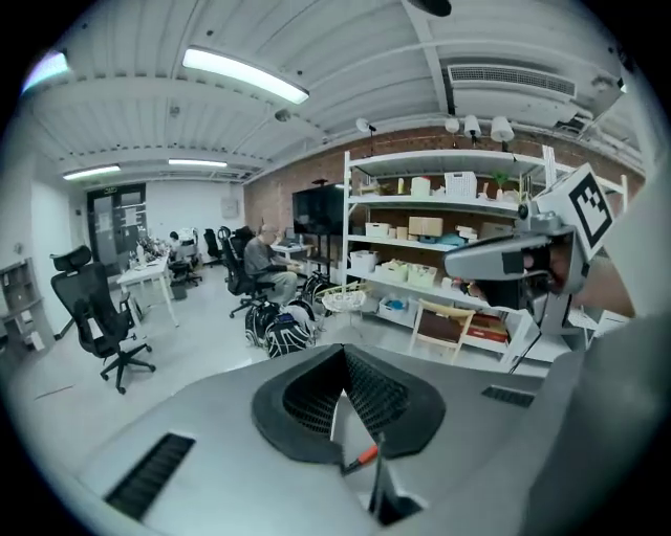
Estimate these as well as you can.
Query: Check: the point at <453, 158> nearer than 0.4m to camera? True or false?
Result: False.
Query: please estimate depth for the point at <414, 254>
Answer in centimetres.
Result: Estimated at 185.9cm.
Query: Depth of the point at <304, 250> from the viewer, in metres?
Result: Somewhere near 2.905m.
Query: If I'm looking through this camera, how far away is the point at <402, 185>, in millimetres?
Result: I'd estimate 1468mm.
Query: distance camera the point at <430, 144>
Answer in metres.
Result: About 1.453m from the camera.
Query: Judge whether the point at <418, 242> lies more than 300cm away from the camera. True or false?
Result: False.
